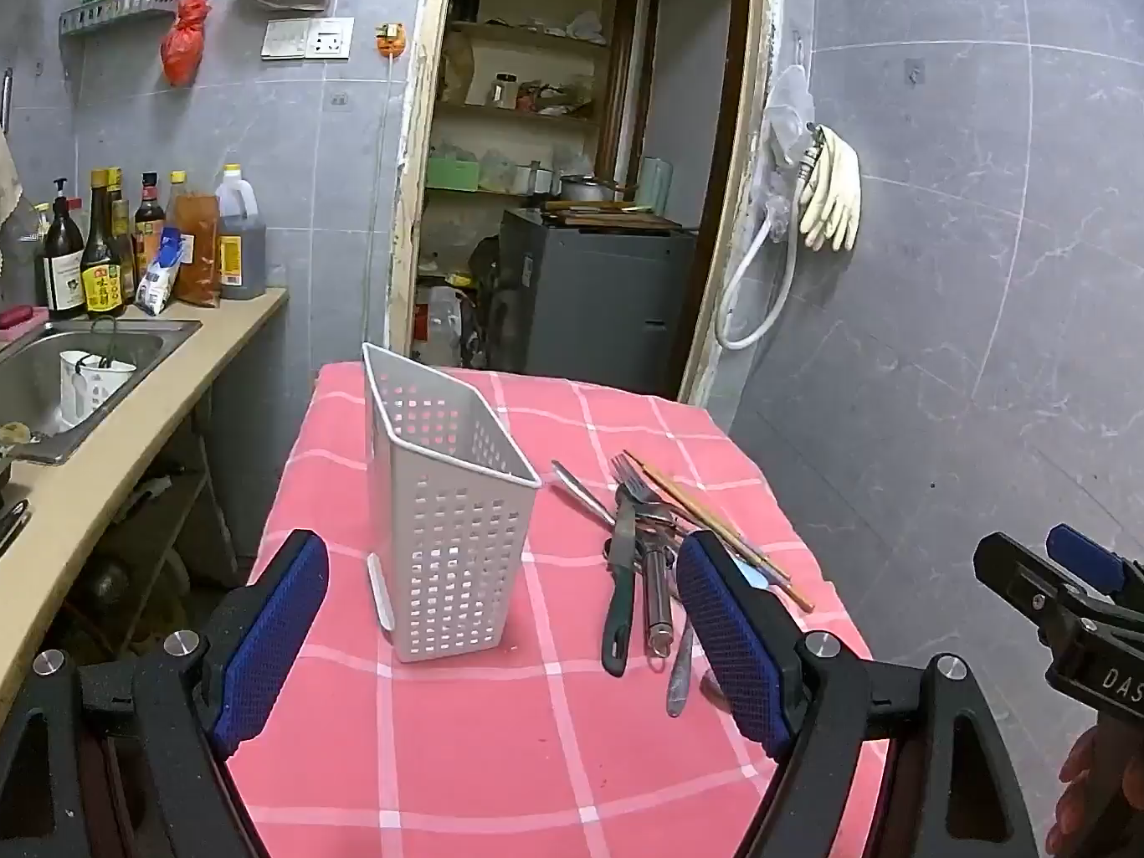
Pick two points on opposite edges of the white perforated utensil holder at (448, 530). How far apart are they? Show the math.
True span ≈ 17.4 cm
Edge pixels: (448, 376), (465, 653)
Span in the image = √((465 - 448)² + (653 - 376)²) = 278 px
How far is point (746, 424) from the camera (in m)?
1.13
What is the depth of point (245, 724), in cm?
6.1
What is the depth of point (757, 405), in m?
1.09
